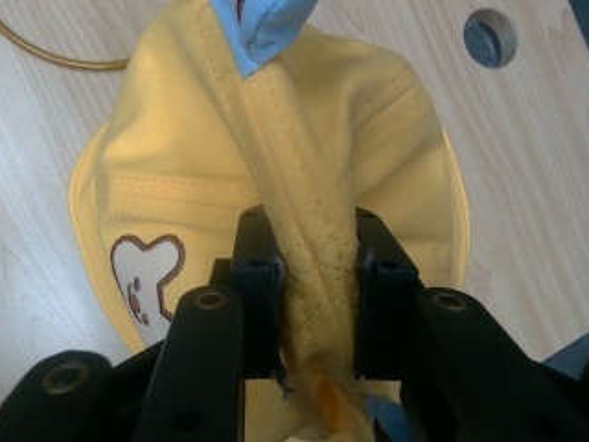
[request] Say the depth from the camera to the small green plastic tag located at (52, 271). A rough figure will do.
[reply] not in view
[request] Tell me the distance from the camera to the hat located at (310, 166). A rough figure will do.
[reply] around 9 cm
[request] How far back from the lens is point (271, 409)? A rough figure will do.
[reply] around 9 cm
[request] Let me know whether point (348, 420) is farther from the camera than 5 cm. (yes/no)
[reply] yes
